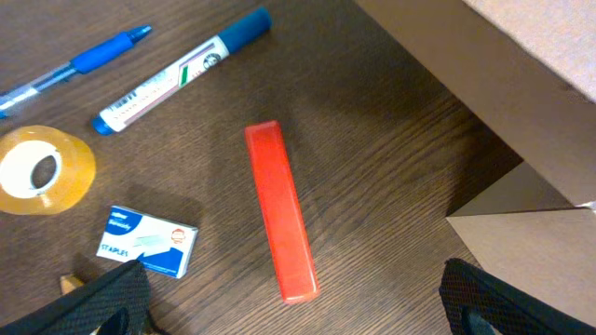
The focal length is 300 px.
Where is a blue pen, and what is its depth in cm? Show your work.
Position in the image: (128, 108)
Edge pixels: (175, 62), (188, 81)
Size in the image = √((188 − 175)² + (81 − 62)²) = 23 px
Real size ≈ 1.4 cm
Distance from the camera = focal length × real size / size in the image = 300 × 1.4 / 23 = 18.3 cm
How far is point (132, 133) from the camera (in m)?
0.206
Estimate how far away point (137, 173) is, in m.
0.201
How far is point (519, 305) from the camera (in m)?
0.065
